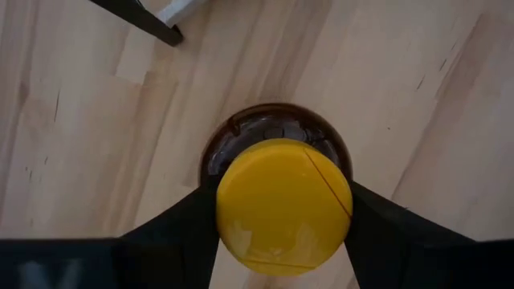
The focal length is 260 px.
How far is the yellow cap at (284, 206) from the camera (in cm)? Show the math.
Real size: about 4.4 cm
Opposite edges: (242, 263), (323, 155)
Apparent size = sqrt((323 - 242)^2 + (263 - 155)^2) = 135 px
Depth = focal length * real size / apparent size = 260 * 4.4 / 135 = 8.5 cm
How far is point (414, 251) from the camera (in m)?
0.060
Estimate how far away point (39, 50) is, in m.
0.197
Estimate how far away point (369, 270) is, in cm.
7.9
